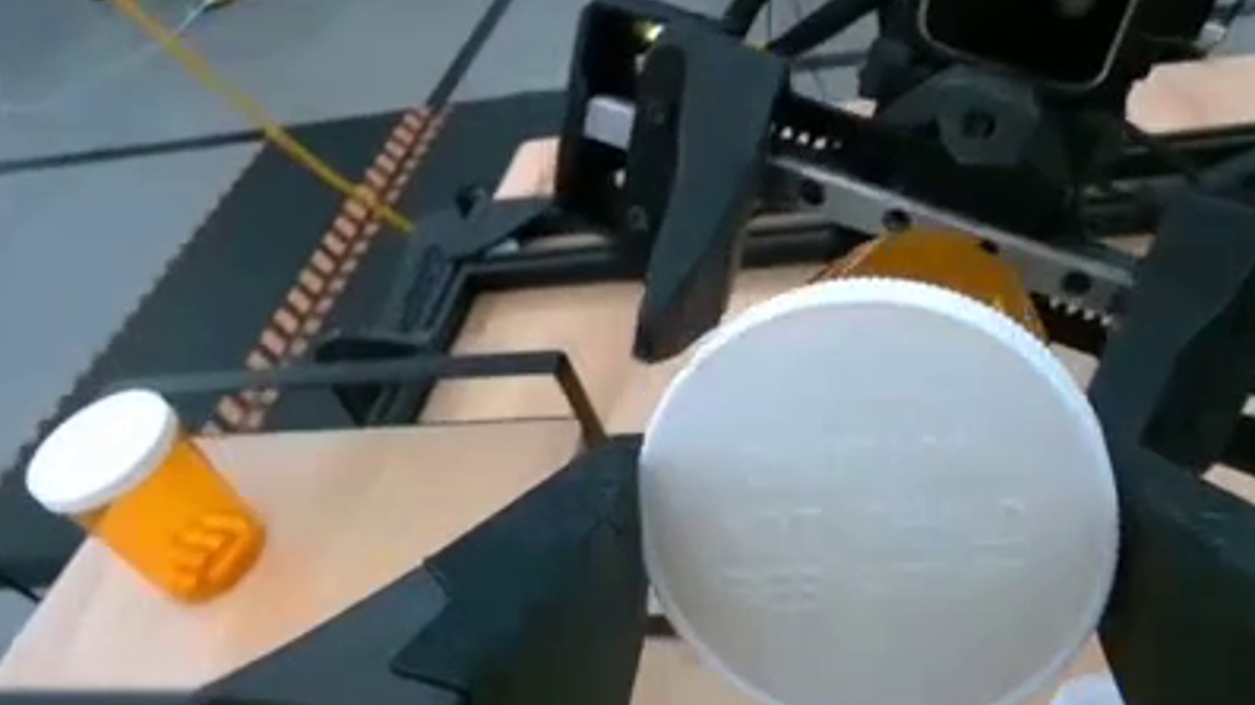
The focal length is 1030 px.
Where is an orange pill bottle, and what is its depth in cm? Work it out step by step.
Pixel: (121, 475)
Endpoints: (69, 418), (232, 581)
Apparent size = sqrt((232 - 69)**2 + (581 - 418)**2) = 231 px
Actual size ~ 7.5 cm
Distance from the camera = focal length * actual size / apparent size = 1030 * 7.5 / 231 = 33.4 cm
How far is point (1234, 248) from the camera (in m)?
0.187
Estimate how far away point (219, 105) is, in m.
2.980
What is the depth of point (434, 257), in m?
0.697
